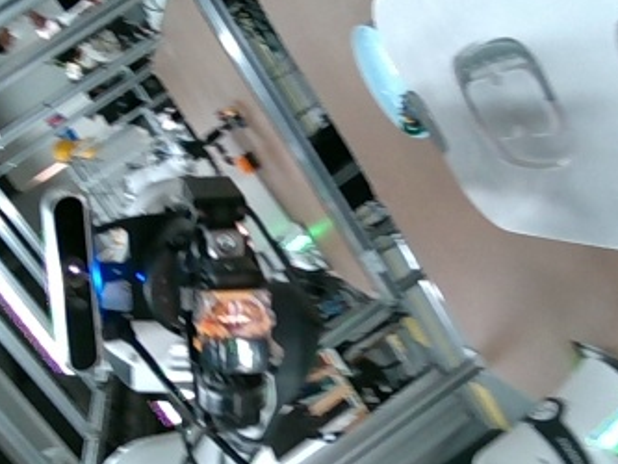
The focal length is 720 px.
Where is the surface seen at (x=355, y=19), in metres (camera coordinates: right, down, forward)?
(0.070, -0.310, 1.090)

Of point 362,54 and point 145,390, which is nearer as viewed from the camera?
point 145,390

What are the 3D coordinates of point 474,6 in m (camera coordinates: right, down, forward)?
(0.105, -0.142, 0.466)

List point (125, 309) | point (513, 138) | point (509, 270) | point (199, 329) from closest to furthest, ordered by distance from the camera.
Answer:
point (199, 329), point (125, 309), point (513, 138), point (509, 270)

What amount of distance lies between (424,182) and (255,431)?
34.49 inches

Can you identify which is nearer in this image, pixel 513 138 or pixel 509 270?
pixel 513 138

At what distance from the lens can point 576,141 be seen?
1.466 feet

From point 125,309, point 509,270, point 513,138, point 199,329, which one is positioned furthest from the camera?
point 509,270

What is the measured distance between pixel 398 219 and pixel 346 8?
21.82 inches

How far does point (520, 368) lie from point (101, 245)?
1.098 m

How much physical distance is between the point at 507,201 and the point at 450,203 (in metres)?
0.604

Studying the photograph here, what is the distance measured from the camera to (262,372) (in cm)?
38.9

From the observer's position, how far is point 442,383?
1.742 m

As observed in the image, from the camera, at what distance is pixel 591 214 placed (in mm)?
482

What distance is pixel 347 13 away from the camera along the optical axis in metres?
1.104

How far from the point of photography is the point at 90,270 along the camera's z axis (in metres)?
0.447

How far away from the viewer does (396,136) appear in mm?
1237

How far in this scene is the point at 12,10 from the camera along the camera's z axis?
137.9 centimetres

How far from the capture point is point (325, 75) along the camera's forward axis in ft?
4.559

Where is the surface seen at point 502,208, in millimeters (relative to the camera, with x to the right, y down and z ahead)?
(164, -19, 610)

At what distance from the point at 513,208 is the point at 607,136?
18.0 cm

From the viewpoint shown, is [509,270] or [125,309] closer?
[125,309]
